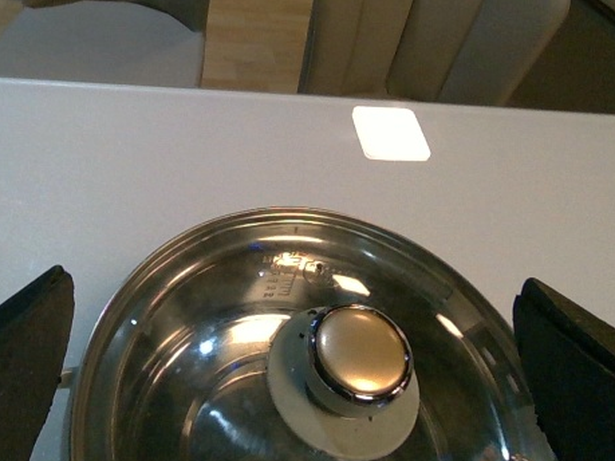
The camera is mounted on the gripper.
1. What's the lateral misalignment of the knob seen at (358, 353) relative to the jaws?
Right by 3.8 centimeters
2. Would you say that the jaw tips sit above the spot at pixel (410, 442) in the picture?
Yes
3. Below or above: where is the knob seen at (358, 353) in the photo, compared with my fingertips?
Below
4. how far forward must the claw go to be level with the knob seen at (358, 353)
Approximately 7.6 centimeters
